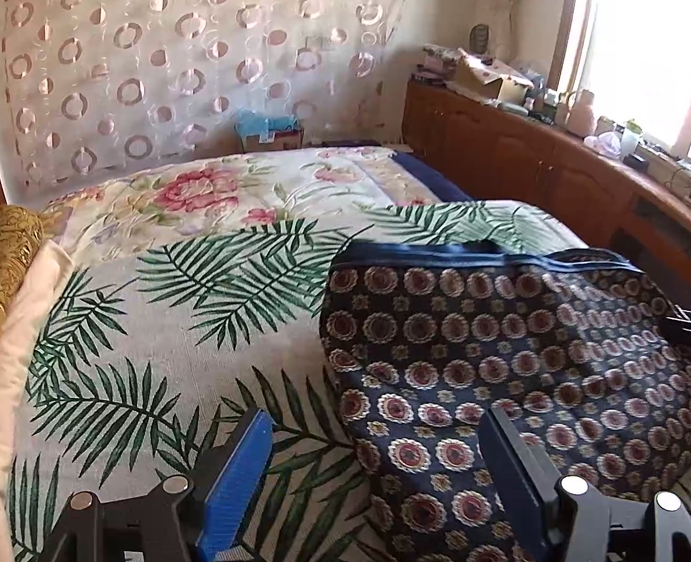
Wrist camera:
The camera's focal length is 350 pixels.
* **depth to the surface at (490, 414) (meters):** 0.097
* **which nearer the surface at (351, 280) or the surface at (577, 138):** surface at (351, 280)
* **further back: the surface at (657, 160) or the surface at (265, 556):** surface at (657, 160)
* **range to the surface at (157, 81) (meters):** 1.423
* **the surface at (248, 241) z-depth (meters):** 0.288
